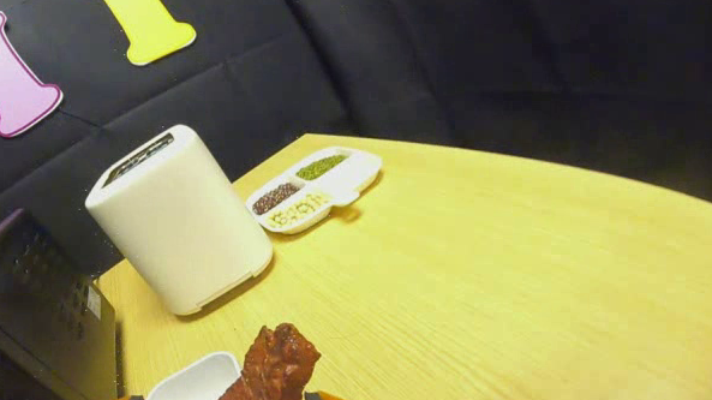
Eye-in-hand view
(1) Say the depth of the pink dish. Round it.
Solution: not in view
(2) Locate the white divided dish and estimate the distance from the camera (inches).
Solution: (x=313, y=187), 17 inches
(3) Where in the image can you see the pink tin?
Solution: not in this picture
(4) what is distance of the spot at pixel (x=431, y=151) to the camera
Round it.
Solution: 17 inches
